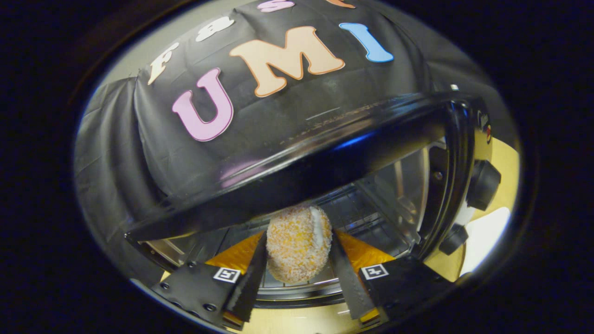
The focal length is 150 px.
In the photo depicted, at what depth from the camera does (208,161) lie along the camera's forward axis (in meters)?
0.55

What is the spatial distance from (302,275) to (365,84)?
0.61 meters

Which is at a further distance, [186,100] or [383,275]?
[186,100]

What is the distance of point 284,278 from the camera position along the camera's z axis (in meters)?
0.09

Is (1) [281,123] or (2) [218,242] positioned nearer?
(2) [218,242]

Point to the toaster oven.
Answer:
(325,162)

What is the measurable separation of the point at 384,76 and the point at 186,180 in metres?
1.00

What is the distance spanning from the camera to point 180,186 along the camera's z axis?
0.58 meters

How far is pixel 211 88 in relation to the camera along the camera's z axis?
1.375 ft

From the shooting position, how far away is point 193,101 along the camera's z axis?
0.44 m

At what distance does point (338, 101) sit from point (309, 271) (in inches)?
20.93

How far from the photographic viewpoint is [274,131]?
19.79 inches

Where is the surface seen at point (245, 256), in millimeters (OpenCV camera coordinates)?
(-40, 69, 88)

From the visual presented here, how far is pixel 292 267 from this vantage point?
0.09 m

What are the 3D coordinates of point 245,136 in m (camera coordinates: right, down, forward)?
(-0.199, -0.152, 0.508)

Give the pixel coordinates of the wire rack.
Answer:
(350, 207)

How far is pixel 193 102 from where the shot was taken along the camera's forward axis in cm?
44.0

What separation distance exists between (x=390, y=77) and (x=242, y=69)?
56.2 cm

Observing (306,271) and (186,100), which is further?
(186,100)
